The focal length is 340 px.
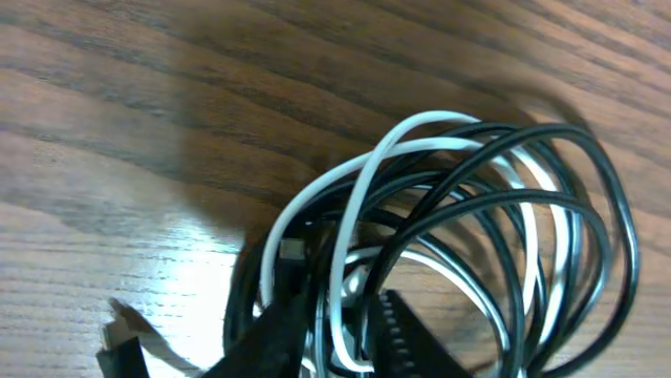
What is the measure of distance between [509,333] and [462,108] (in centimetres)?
8.3

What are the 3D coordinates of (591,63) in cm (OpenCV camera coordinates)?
(8.3, -4.1, 11.1)

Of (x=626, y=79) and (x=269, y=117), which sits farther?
(x=626, y=79)

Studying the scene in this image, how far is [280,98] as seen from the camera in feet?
0.306

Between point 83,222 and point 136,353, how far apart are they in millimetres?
41

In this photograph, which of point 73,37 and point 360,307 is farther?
point 360,307

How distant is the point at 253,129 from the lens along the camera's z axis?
9.4cm

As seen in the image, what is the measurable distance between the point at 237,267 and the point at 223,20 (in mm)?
70

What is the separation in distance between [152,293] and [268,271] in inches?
1.51

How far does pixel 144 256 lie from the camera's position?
99mm

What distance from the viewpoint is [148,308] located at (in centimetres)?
10.4

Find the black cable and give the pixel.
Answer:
(587, 200)

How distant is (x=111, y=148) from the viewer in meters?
0.088

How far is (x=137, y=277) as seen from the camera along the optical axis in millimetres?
101

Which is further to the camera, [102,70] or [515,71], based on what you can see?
[515,71]

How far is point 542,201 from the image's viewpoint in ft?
0.346

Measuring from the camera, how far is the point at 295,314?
8.4cm

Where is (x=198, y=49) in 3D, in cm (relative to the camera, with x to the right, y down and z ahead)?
(-3.5, -3.5, 8.5)
